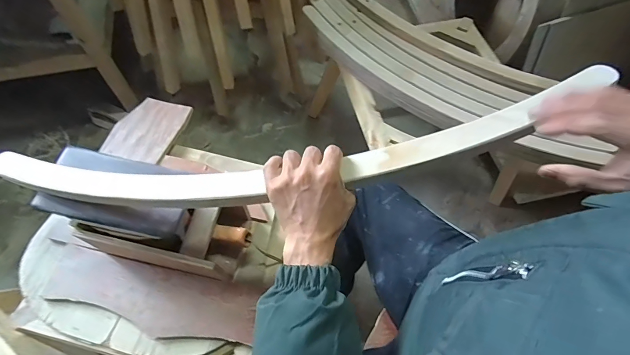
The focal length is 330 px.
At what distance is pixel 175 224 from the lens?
49.5 cm

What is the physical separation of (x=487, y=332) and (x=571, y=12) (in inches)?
47.54

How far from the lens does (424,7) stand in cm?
159.7

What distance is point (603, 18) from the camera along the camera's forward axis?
39.35 inches

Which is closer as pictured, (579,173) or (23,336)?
(579,173)

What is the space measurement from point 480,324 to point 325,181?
0.732ft

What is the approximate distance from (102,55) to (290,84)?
63.9 centimetres

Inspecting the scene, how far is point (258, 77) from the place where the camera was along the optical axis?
137.3 centimetres

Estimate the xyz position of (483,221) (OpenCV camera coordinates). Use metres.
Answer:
(0.598, 0.156, 1.148)

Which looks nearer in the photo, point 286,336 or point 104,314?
point 286,336

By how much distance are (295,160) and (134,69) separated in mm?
1167

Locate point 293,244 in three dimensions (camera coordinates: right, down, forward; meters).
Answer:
(-0.023, 0.076, 0.370)

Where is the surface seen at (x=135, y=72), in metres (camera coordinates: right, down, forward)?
(-0.682, -0.399, 1.295)

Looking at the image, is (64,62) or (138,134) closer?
(138,134)

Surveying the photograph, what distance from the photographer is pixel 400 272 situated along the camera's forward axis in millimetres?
568

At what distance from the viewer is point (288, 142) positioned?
127.3 centimetres

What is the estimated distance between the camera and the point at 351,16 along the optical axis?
37.91 inches

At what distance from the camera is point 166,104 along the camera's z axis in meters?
0.835

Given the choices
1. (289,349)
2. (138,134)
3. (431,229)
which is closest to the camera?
(289,349)

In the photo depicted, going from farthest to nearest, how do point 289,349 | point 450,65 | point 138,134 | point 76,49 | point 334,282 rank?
1. point 76,49
2. point 450,65
3. point 138,134
4. point 334,282
5. point 289,349

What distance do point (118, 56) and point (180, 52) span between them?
271 millimetres

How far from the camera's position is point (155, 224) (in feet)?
1.622

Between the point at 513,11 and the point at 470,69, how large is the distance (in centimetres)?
60.2
